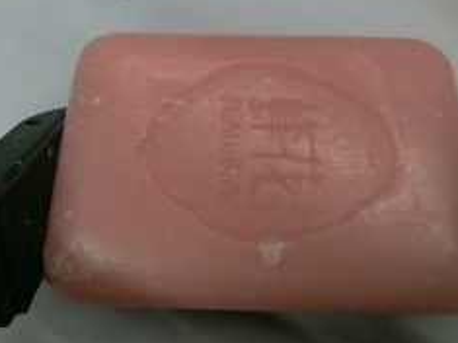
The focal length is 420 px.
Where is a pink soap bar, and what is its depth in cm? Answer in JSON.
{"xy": [266, 190], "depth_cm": 6.8}
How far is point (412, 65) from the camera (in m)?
0.078
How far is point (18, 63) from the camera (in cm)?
11.5
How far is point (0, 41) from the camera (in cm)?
11.7
